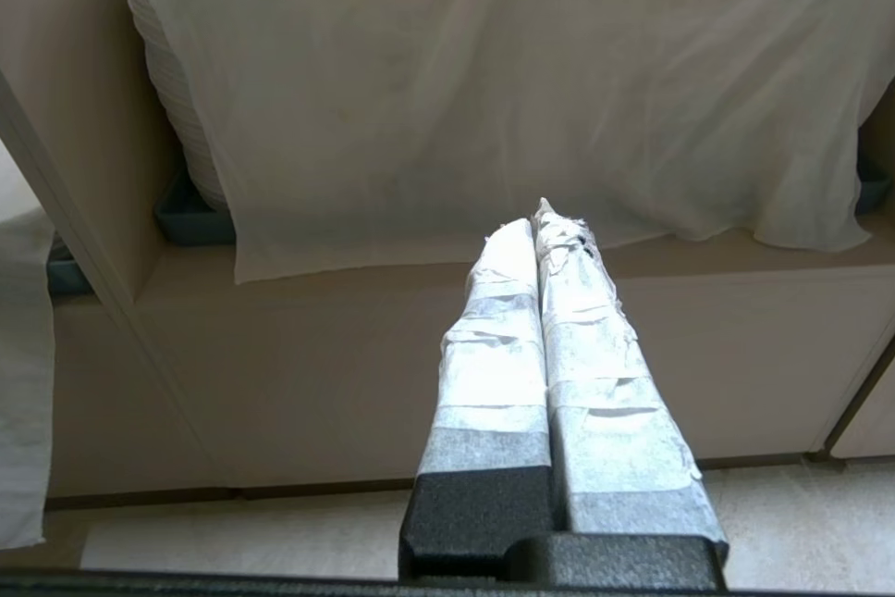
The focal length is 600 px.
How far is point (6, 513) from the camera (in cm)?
64.6
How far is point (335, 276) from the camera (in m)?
0.618
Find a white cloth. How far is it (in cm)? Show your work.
Location: (440, 75)
Opposite edges: (195, 106), (872, 106)
Apparent size = 872 - 195 = 677 px
True size ~ 66.5 cm
Distance from the camera = focal length * true size / apparent size = 600 * 66.5 / 677 = 58.9 cm
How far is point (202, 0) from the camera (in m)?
0.496
